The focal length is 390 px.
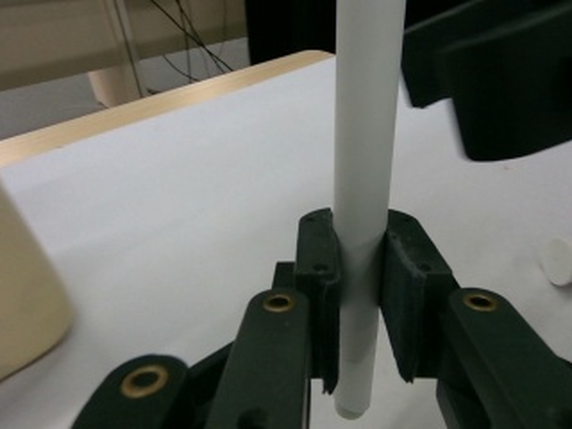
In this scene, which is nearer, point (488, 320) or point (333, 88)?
point (488, 320)

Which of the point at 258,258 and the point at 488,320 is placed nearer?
the point at 488,320

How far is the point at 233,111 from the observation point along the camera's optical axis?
1.292ft

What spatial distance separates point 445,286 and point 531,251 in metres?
0.198

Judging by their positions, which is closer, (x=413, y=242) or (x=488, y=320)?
(x=488, y=320)

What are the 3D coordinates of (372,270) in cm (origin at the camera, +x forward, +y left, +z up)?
(9.5, -2.2, -1.4)

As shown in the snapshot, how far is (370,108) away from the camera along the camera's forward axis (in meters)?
0.078

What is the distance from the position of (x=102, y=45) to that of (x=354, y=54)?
1.672 m

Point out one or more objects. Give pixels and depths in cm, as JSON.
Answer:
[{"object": "pen", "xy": [365, 134], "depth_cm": 8.0}]

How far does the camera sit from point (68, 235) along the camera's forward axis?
25.9 cm

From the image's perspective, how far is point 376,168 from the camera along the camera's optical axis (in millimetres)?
84

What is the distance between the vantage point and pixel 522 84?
0.064 m

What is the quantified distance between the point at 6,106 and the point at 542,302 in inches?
100.15

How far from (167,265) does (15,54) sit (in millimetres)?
1478

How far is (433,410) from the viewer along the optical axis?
0.523ft

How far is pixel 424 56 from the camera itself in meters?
0.115

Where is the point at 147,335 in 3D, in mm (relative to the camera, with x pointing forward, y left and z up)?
(198, 68, -59)

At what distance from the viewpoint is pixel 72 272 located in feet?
0.765
